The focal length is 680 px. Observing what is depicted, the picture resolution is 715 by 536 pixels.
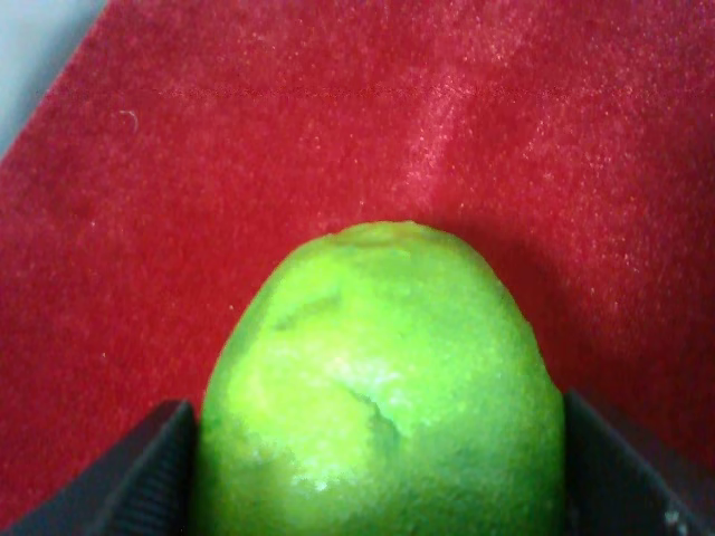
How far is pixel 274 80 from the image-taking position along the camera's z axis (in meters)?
0.18

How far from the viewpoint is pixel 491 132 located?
0.17 metres

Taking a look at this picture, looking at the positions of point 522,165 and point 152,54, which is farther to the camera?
point 152,54

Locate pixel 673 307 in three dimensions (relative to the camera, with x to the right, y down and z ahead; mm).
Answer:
(68, 9, 148)

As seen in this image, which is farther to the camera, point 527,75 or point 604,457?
point 527,75

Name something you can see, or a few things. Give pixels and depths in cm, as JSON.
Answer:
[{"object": "lime", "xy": [380, 391], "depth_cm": 9.3}]

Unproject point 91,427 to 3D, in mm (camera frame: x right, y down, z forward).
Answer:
(-64, 39, 165)

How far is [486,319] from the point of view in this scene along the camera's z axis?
10.2 cm

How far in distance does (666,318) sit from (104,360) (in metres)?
0.13

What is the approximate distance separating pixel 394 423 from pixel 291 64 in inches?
4.71

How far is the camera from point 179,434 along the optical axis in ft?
0.32

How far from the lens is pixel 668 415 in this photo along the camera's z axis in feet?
0.47

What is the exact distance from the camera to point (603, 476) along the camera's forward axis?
96 millimetres

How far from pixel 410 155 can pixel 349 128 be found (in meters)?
0.02

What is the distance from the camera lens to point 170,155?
181mm

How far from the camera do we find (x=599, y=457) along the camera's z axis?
0.10m

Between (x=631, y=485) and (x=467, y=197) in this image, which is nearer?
(x=631, y=485)

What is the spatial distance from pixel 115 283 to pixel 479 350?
0.11m
